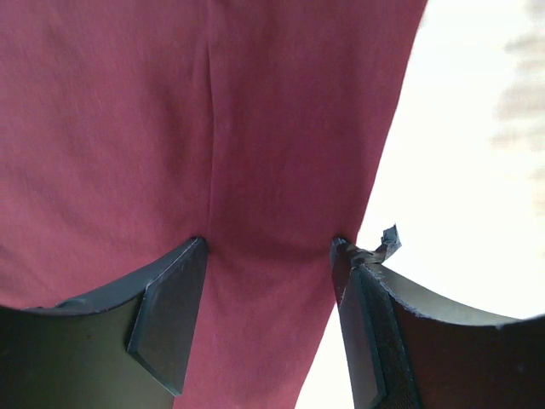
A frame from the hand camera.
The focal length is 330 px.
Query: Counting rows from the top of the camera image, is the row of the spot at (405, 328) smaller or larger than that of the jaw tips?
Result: larger
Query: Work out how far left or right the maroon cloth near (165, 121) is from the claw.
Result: 4.3cm left
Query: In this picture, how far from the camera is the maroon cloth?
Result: 13.9cm
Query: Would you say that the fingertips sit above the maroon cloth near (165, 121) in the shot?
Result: no
